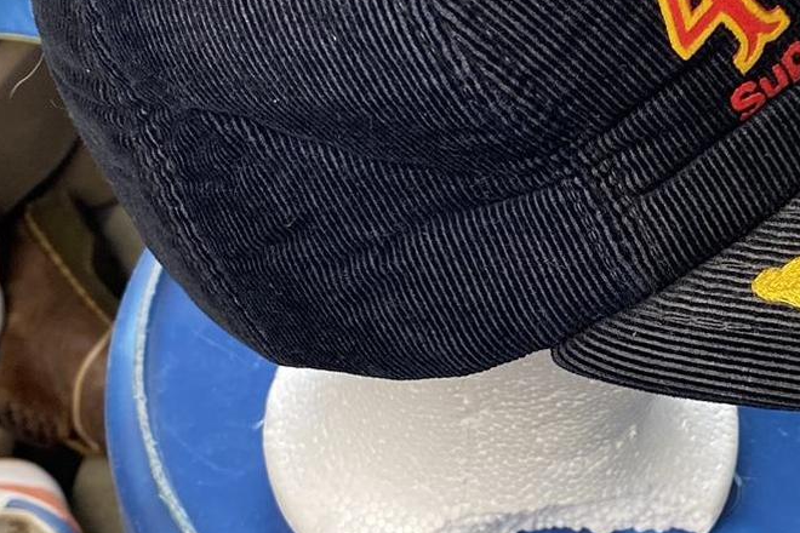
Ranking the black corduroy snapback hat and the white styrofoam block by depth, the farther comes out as the white styrofoam block.
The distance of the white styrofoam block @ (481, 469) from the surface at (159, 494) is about 8.0 cm.
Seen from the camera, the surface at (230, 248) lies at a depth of 45.4 cm.
